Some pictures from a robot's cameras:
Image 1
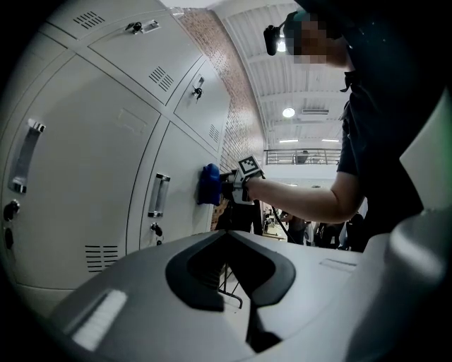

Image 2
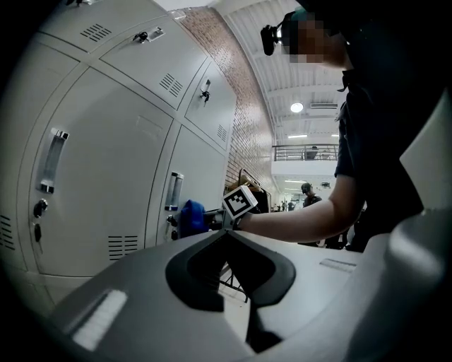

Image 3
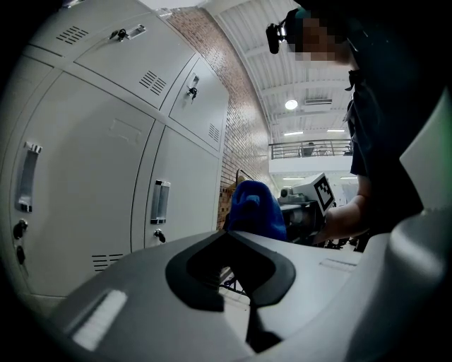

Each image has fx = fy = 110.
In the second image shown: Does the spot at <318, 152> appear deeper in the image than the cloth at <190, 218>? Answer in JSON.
{"estimate": true}

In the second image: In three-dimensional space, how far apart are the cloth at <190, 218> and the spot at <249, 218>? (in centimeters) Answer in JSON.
{"estimate_cm": 15.8}

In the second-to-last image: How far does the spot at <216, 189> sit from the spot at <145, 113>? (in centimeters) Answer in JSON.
{"estimate_cm": 36.0}

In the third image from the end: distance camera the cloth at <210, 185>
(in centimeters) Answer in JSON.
{"estimate_cm": 35.8}

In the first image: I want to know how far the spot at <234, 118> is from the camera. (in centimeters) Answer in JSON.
{"estimate_cm": 179.9}

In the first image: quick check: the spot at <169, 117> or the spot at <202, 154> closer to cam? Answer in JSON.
{"estimate": "spot at <169, 117>"}

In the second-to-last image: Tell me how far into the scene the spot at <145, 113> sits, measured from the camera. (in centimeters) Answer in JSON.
{"estimate_cm": 19.5}

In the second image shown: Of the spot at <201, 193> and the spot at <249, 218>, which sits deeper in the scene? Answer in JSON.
{"estimate": "spot at <201, 193>"}

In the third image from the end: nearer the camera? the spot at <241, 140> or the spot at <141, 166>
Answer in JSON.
{"estimate": "spot at <141, 166>"}

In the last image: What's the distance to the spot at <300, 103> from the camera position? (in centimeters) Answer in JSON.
{"estimate_cm": 322.7}

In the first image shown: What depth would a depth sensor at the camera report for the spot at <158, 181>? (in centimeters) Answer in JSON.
{"estimate_cm": 23.5}

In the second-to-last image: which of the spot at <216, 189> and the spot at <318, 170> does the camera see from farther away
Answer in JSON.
{"estimate": "spot at <318, 170>"}

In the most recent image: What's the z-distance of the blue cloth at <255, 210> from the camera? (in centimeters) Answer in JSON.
{"estimate_cm": 12.6}

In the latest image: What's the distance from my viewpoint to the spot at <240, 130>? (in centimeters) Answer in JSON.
{"estimate_cm": 186.8}

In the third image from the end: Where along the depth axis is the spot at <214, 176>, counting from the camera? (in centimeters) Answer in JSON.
{"estimate_cm": 35.8}

